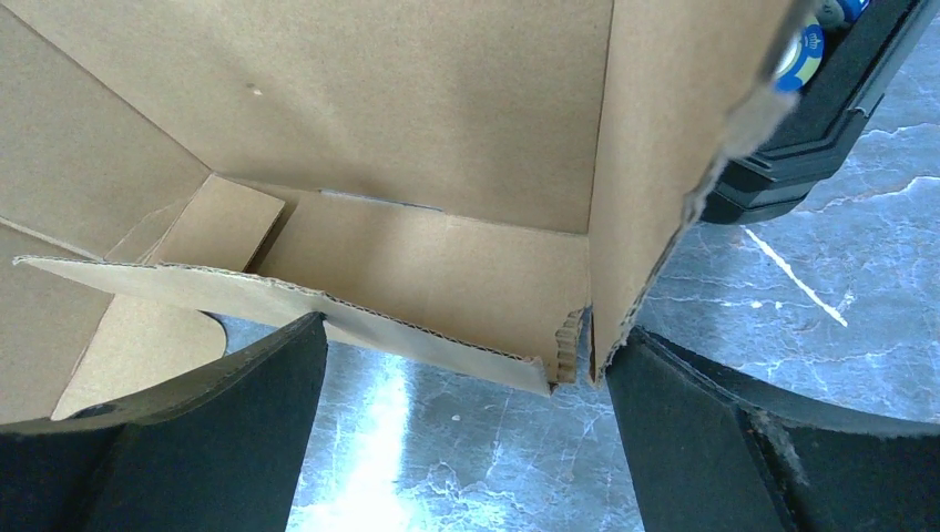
Which way, left or right, should the box seen at (488, 143) be dragged across the image to reach the poker chip seen at (792, 77)?
right

If the black case seen at (768, 180) is your reference, is the poker chip seen at (792, 77) up or down in this image?
up

Based on the image, should the gripper go left or right to approach the black case seen at (768, 180)?
right

Is 1.6 cm of forward travel too little to carry the fingertips to the point where they line up with the box seen at (488, 143)? Reply YES or NO.
YES

Would the gripper fingertips overshoot the poker chip seen at (792, 77) given a forward move of 2 cm? Reply YES or NO.
NO

